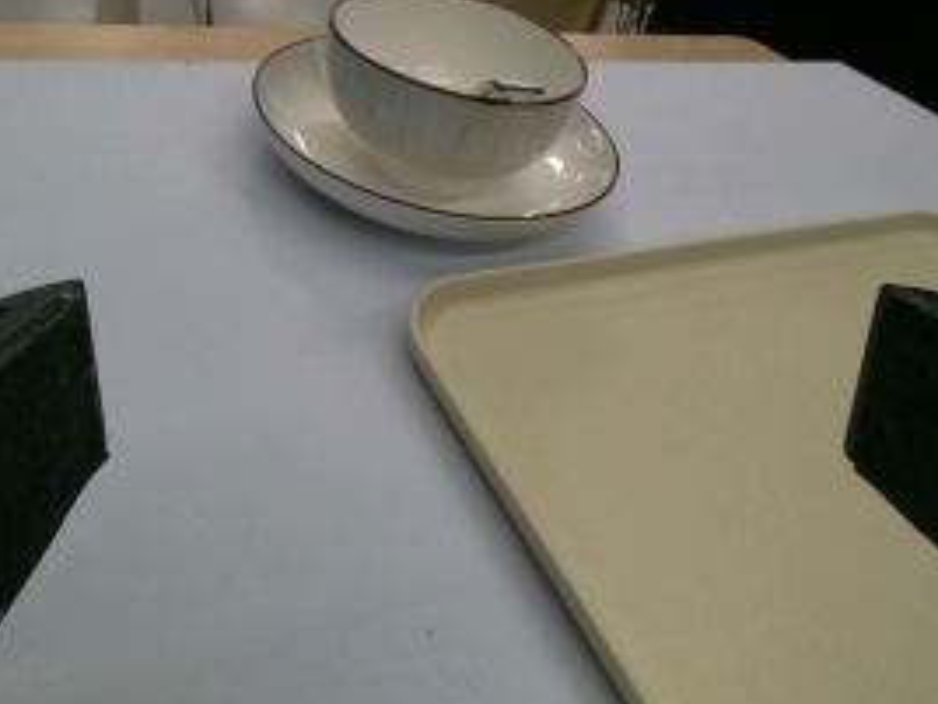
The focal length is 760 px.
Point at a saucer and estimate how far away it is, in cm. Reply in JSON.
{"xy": [540, 183], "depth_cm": 36.4}
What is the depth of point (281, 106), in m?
0.367
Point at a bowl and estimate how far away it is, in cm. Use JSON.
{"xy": [453, 110], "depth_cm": 29.4}
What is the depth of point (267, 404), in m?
0.252
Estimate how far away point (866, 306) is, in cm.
36.1
